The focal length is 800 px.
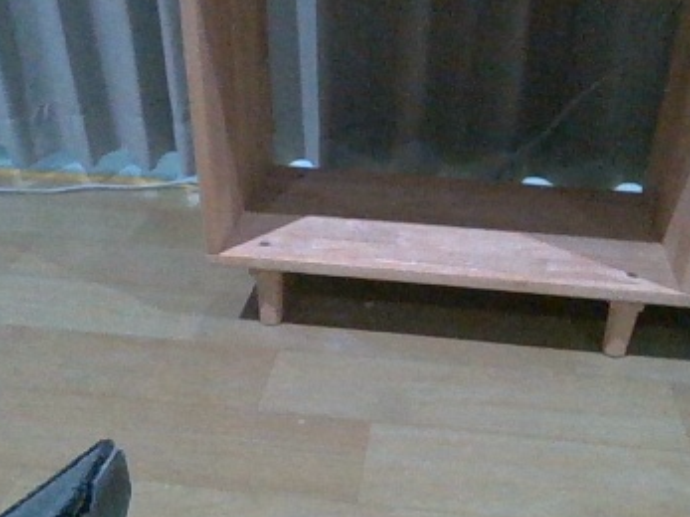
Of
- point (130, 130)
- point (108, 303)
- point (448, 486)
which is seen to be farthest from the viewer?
point (130, 130)

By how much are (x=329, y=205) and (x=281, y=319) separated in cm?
18.9

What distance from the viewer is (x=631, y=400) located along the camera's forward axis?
91.7 centimetres

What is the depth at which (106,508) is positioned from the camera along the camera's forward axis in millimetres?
93

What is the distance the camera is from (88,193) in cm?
138.9

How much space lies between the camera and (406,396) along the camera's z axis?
0.926 metres

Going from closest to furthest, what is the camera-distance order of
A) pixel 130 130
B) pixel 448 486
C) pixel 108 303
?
pixel 448 486
pixel 108 303
pixel 130 130

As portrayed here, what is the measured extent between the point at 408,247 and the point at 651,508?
439 millimetres

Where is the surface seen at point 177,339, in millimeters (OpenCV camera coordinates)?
(-213, 104, 1018)

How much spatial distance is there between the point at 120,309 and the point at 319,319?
0.885 ft

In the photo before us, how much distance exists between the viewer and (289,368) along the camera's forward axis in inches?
38.08

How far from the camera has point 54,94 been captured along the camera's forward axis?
53.43 inches

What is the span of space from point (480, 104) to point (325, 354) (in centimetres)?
48.1

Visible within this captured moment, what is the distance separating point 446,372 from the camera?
963 mm

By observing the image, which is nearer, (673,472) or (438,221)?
(673,472)

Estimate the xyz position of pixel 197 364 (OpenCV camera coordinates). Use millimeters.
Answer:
(-179, 130, 968)

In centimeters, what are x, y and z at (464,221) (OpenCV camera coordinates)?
(16.7, -5.1, 111.0)

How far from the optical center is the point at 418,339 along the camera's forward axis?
3.360ft

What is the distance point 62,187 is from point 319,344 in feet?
2.125

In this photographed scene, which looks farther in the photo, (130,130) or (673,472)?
(130,130)

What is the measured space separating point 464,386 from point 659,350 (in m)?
0.269

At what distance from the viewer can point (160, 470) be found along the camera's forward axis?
81.9 centimetres

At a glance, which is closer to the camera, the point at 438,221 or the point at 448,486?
the point at 448,486
